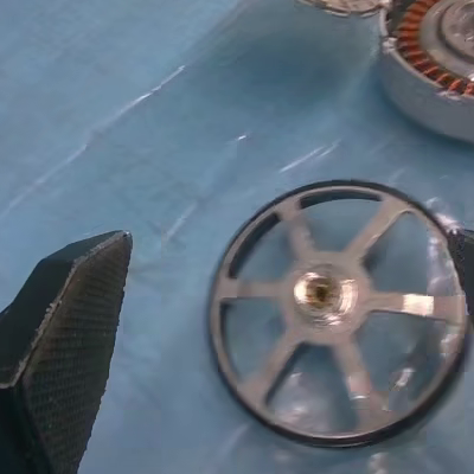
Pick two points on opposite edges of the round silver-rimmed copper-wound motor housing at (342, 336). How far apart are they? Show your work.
Actual size ≈ 8.2 cm
Edges: (303, 187), (370, 443)
Size in the image = √((370 − 303)² + (443 − 187)²) = 265 px
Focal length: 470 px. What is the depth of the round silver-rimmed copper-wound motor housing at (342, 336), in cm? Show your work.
Distance = focal length × actual size / size in the image = 470 × 8.2 / 265 = 14.5 cm
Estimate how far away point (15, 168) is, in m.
0.238
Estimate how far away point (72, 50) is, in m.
0.280
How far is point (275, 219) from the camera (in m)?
0.170
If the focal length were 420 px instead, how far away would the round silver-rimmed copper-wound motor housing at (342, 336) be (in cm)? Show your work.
Distance = focal length × actual size / size in the image = 420 × 8.2 / 265 = 13.0 cm
